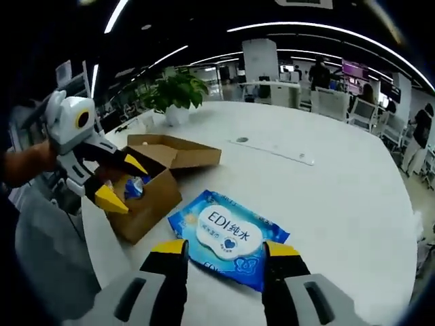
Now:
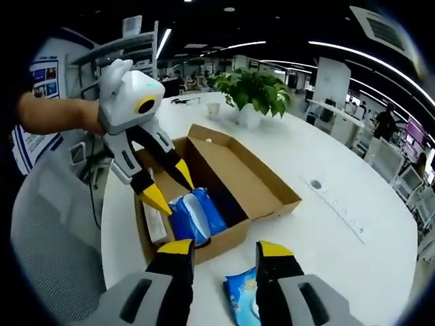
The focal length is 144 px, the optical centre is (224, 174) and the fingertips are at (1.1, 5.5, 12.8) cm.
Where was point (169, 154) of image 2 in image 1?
[116, 154]
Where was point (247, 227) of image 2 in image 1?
[177, 184]
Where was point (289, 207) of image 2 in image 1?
[212, 160]
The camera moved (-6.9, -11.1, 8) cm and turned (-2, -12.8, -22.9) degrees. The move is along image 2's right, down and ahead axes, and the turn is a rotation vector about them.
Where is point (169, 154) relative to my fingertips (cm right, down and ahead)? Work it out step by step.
In image 1: (116, 154)
Lens distortion: too large to triangulate
Depth ≈ 19.4 cm
Right of the camera ≈ -7.8 cm
Down from the camera ≈ -2.9 cm
From the fingertips = (right, down, depth) - fingertips = (-7.8, -2.9, 19.4) - (1.1, 5.5, 12.8) = (-8.9, -8.4, 6.6) cm
Between the fingers? no
